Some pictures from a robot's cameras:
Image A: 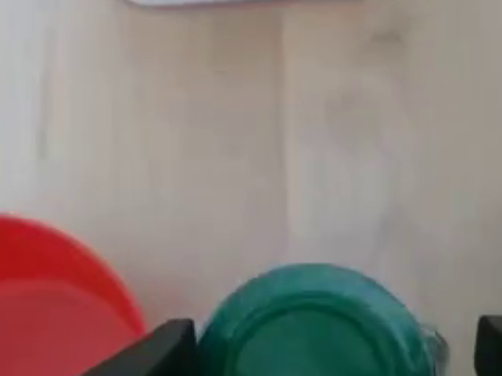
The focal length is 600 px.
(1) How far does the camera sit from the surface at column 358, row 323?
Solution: 98 mm
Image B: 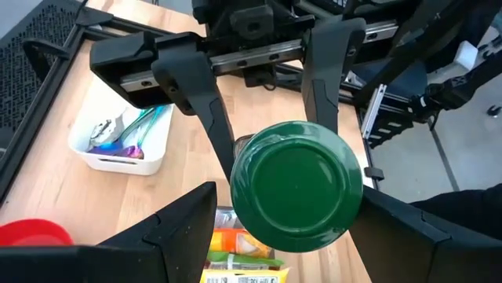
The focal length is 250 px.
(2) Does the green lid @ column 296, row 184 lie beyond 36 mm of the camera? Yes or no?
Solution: Yes
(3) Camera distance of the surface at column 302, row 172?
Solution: 84 mm
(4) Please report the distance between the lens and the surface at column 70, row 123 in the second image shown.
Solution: 461 mm
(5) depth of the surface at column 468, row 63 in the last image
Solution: 1380 mm
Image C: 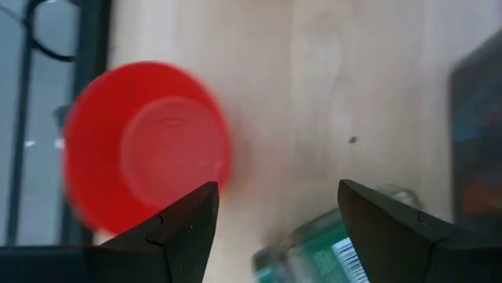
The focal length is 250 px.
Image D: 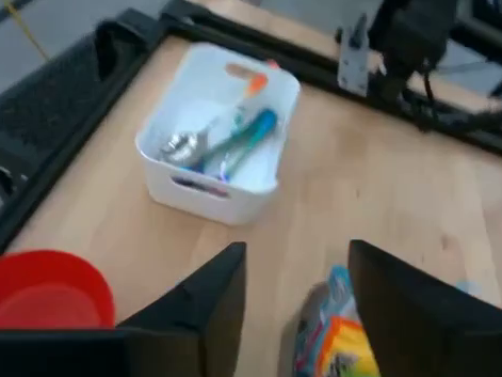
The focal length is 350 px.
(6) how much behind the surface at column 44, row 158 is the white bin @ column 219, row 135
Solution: 78 mm
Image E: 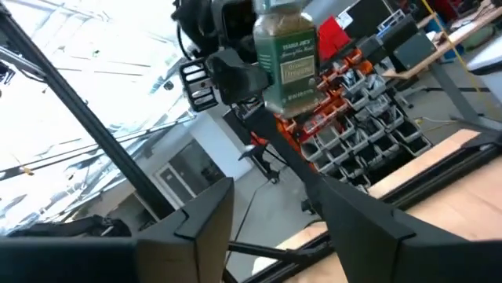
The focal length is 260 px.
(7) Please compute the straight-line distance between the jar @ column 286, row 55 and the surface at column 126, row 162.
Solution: 579 mm
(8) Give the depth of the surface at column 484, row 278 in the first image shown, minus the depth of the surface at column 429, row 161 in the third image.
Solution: 27 mm
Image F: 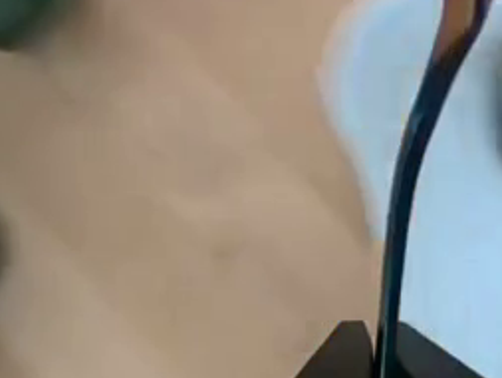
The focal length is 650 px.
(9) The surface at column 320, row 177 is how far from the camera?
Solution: 234 mm
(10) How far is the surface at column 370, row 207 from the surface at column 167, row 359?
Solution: 100 mm
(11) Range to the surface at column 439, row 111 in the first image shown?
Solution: 216 mm
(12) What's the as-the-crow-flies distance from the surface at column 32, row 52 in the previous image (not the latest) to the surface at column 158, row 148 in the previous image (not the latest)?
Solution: 4783 mm
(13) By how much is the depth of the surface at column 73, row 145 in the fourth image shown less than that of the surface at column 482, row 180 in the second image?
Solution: 1944 mm
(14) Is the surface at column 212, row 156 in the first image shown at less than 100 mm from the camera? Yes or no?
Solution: No
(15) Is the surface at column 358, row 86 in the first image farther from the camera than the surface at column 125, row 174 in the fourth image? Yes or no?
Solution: No
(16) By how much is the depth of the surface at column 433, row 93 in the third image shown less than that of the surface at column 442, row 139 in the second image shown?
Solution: 2255 mm
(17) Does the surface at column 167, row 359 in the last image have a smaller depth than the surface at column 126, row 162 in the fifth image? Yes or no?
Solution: Yes
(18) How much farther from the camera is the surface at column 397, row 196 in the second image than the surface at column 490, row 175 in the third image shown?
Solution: 1715 mm
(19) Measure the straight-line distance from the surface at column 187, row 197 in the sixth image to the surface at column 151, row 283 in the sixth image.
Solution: 37 mm
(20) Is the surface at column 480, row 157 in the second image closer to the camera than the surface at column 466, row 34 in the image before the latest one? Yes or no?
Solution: No
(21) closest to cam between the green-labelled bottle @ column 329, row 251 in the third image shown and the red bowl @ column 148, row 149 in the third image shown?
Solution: The green-labelled bottle
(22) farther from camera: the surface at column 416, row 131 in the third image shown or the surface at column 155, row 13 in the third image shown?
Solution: The surface at column 155, row 13 in the third image shown
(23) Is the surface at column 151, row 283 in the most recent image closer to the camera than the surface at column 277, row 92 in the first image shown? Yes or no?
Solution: No
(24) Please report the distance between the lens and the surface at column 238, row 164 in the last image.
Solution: 244 mm
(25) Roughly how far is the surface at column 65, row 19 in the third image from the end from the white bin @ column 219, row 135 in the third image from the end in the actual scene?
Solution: 1925 mm
